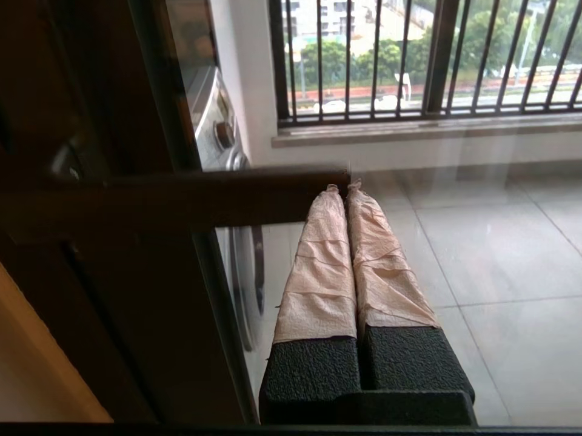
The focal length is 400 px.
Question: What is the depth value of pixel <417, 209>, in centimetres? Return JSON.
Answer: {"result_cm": 191.4}

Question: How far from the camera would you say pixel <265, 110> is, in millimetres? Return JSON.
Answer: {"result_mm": 1800}

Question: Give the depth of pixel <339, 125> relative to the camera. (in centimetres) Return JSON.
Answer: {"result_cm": 195.8}

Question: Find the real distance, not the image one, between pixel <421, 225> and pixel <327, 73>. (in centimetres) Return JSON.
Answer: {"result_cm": 82.8}

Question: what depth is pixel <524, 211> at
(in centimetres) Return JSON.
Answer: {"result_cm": 186.6}

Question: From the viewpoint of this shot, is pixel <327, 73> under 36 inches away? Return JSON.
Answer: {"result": false}

